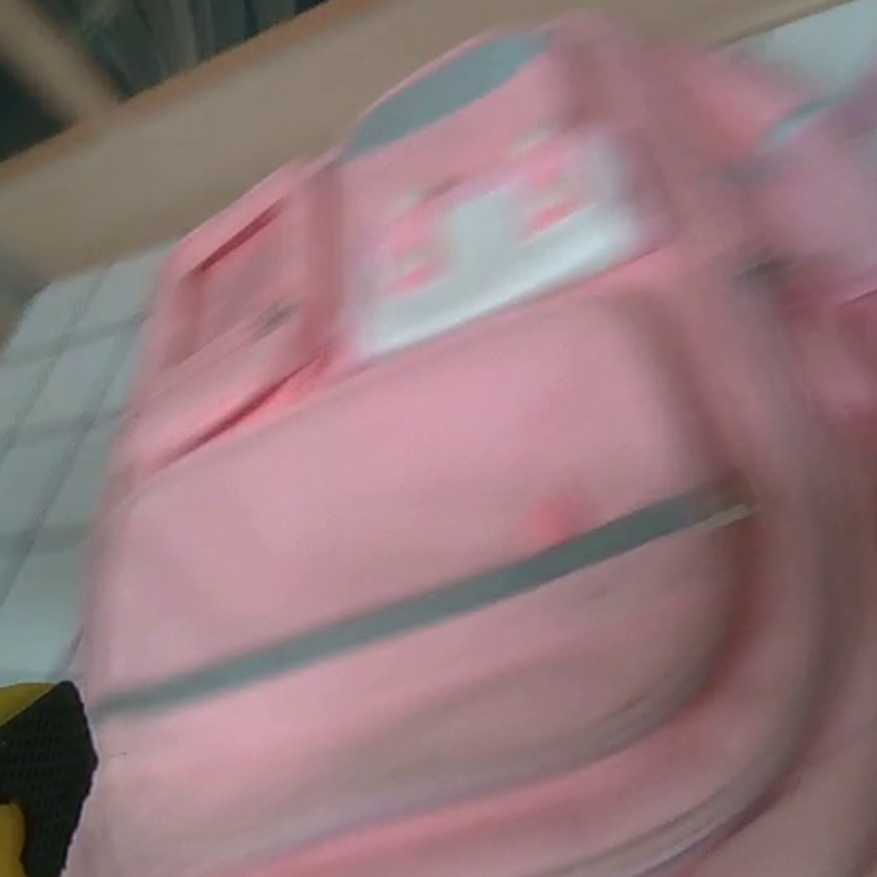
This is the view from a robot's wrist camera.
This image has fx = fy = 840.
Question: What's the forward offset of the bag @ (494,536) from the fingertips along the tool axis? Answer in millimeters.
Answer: Around 124 mm

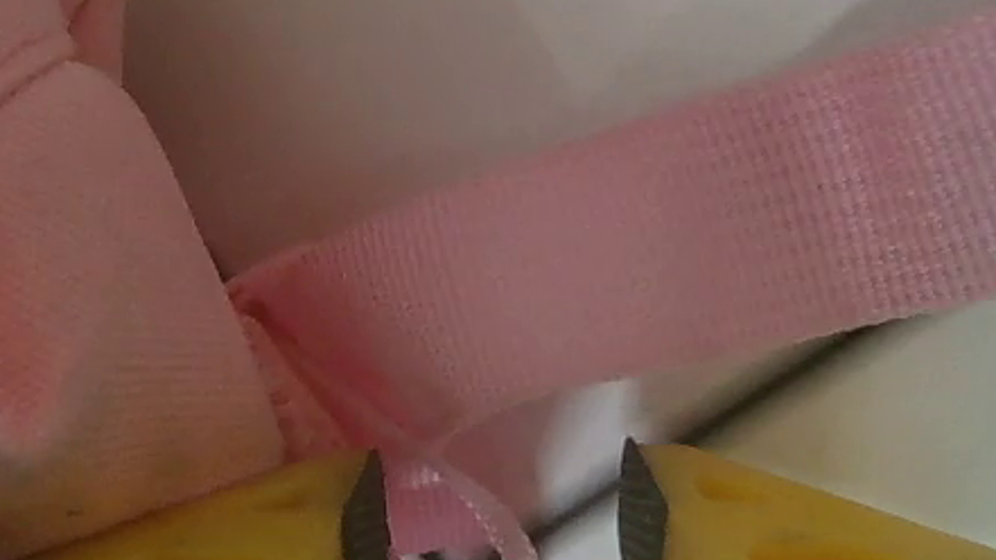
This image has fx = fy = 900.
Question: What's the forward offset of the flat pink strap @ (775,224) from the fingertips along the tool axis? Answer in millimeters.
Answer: Around 5 mm

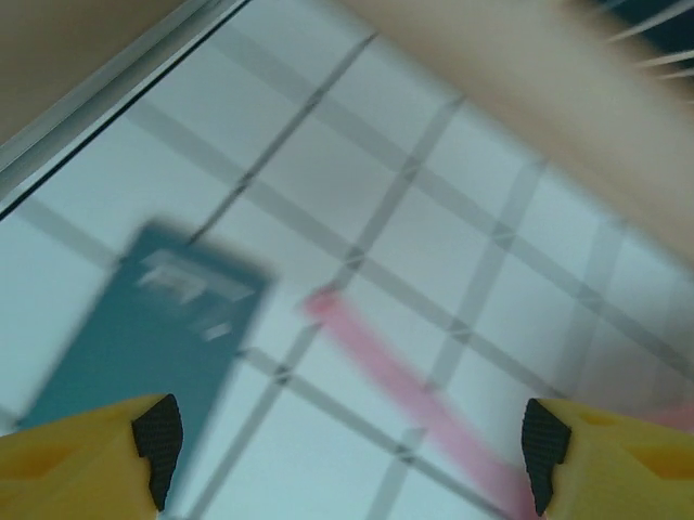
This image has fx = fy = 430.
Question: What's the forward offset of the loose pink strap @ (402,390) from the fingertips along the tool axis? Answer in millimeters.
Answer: Around 164 mm

